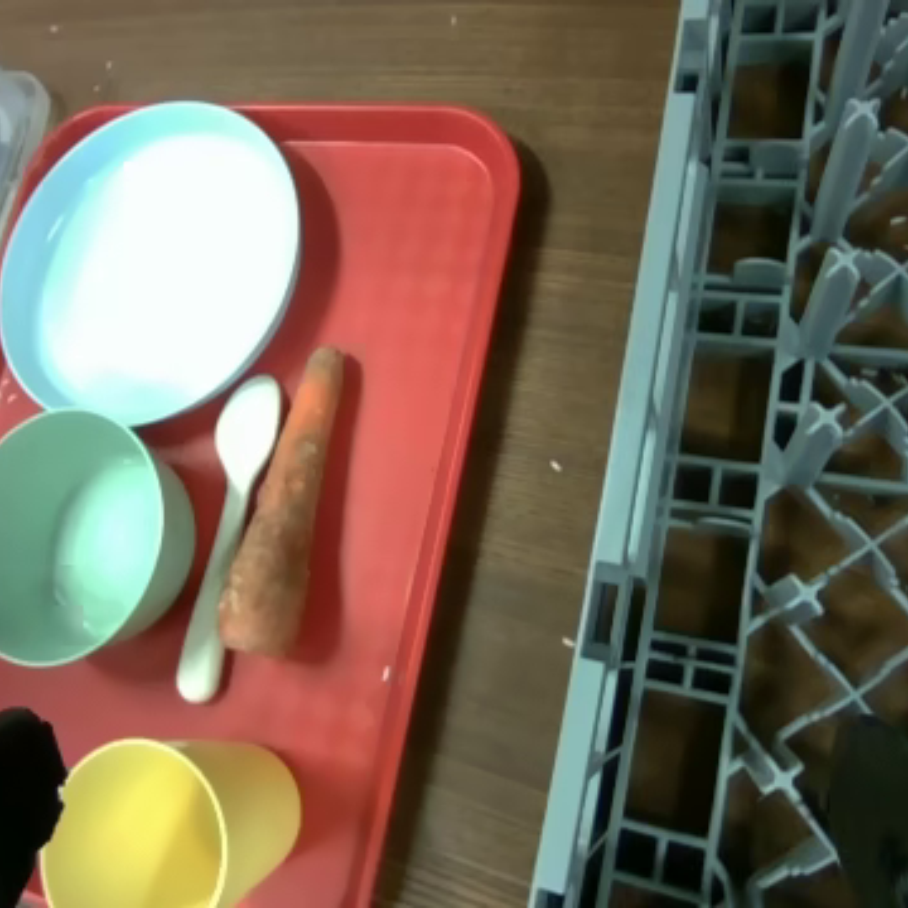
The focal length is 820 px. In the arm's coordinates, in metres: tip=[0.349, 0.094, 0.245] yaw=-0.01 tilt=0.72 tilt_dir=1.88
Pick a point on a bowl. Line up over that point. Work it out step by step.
Bowl: pixel (74, 525)
Going straight down, the gripper lands at: (578, 698)
Gap right in the picture: about -0.263 m
Gap up in the picture: about 0.075 m
Picture right, in the arm's axes = (cos(yaw), sin(yaw)) = (cos(-0.01), sin(-0.01)) = (1.000, -0.010)
Picture up, in the arm's axes = (-sin(yaw), cos(yaw)) = (0.010, 1.000)
Move = gap right * picture right + gap up * picture up = -0.263 * (1.000, -0.010) + 0.075 * (0.010, 1.000) = (-0.262, 0.078) m
Goal = tip + move = (0.349, 0.094) + (-0.262, 0.078) = (0.087, 0.172) m
Length of the move = sqrt((-0.262)^2 + 0.078^2) = 0.273 m
Lined up already (within 0.02 m)? 0.273 >= 0.02, so no
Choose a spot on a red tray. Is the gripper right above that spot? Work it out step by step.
Red tray: pixel (404, 167)
Going straight down, the gripper lands at: (578, 698)
Gap right in the picture: about -0.090 m
Gap up in the picture: about 0.252 m
Picture right, in the arm's axes = (cos(yaw), sin(yaw)) = (cos(-0.01), sin(-0.01)) = (1.000, -0.010)
Picture up, in the arm's axes = (-sin(yaw), cos(yaw)) = (0.010, 1.000)
Move = gap right * picture right + gap up * picture up = -0.090 * (1.000, -0.010) + 0.252 * (0.010, 1.000) = (-0.087, 0.253) m
Goal = tip + move = (0.349, 0.094) + (-0.087, 0.253) = (0.262, 0.347) m
Length of the move = sqrt((-0.087)^2 + 0.253^2) = 0.268 m
Lined up (within 0.02 m)? 0.268 >= 0.02, so no
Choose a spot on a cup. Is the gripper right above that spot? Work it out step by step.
Cup: pixel (180, 820)
Going straight down, the gripper lands at: (578, 698)
Gap right in the picture: about -0.177 m
Gap up in the picture: about -0.057 m
Picture right, in the arm's axes = (cos(yaw), sin(yaw)) = (cos(-0.01), sin(-0.01)) = (1.000, -0.010)
Picture up, in the arm's axes = (-sin(yaw), cos(yaw)) = (0.010, 1.000)
Move = gap right * picture right + gap up * picture up = -0.177 * (1.000, -0.010) + (-0.057) * (0.010, 1.000) = (-0.178, -0.055) m
Goal = tip + move = (0.349, 0.094) + (-0.178, -0.055) = (0.171, 0.039) m
Length of the move = sqrt((-0.178)^2 + (-0.055)^2) = 0.186 m
Lined up (within 0.02 m)? 0.186 >= 0.02, so no
